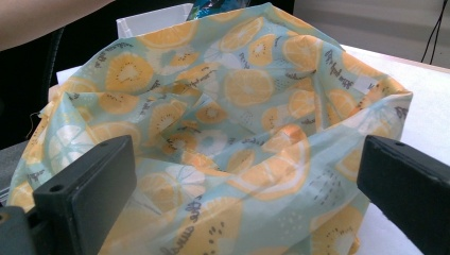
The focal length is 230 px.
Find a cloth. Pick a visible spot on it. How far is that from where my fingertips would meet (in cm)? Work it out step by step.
Where the fingertips would meet: pixel (242, 140), depth ≈ 11.2 cm
Cloth: pixel (247, 106), depth ≈ 25.1 cm
Forward = object depth − fingertip depth = 25.1 − 11.2 = 13.9 cm
Right of the fingertips ≈ 1.6 cm
Down from the fingertips ≈ -2.9 cm
Total distance = √(forward² + right² + down²) = √(13.9² + 1.6² + (-2.9)²) = 14.3 cm
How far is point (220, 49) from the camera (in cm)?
24.2
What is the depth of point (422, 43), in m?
1.170
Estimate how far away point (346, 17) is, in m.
1.354
